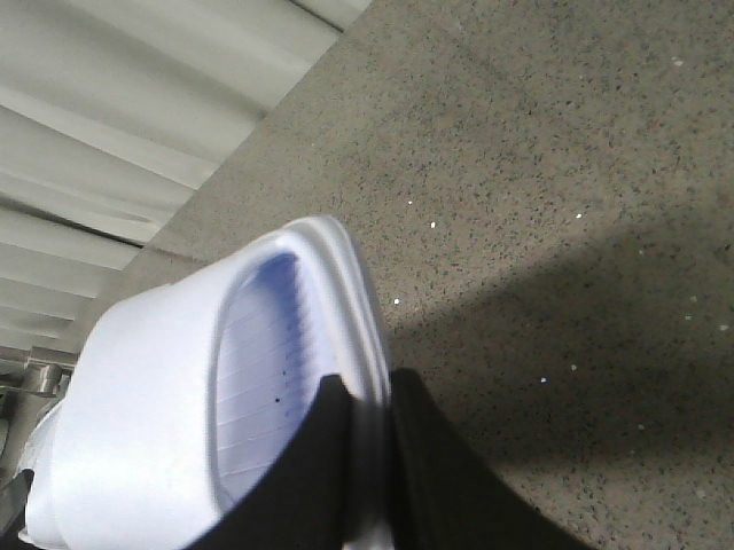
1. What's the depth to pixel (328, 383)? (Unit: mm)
107 millimeters
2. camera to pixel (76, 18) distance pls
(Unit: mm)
625 millimeters
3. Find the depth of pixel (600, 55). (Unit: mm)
333 millimeters
